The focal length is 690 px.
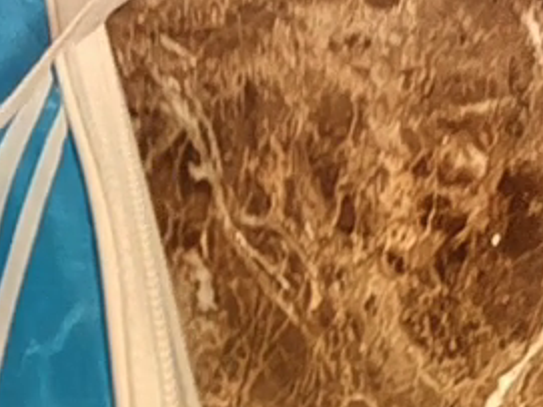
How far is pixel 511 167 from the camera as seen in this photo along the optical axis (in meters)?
0.232

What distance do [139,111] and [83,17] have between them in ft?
0.099

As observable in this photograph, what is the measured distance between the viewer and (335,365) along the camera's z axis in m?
0.178

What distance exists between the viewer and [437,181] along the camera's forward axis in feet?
0.708

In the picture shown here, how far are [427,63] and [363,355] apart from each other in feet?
0.356

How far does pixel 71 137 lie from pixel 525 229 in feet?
0.494

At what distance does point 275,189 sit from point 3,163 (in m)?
0.075

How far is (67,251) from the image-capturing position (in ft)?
0.485

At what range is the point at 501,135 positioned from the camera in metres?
0.237

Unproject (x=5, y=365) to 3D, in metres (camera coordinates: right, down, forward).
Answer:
(-0.055, 0.033, 0.132)

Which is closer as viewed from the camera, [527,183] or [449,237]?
[449,237]

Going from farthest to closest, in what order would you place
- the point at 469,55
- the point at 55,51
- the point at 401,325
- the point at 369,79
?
the point at 469,55, the point at 369,79, the point at 401,325, the point at 55,51

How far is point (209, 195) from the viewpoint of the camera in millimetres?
183

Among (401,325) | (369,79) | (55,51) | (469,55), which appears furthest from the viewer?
(469,55)

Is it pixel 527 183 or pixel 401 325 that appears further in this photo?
pixel 527 183

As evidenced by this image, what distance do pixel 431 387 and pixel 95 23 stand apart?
13.6 centimetres

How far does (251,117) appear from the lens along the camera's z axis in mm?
198

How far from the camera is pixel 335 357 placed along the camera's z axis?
17.9 centimetres

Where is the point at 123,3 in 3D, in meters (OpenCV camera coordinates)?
(-0.042, -0.060, 0.197)

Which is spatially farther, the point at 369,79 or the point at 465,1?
the point at 465,1

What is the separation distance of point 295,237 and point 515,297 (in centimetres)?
7.8

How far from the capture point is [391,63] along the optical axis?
229 mm

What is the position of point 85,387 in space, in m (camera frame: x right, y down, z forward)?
(-0.038, 0.038, 0.136)
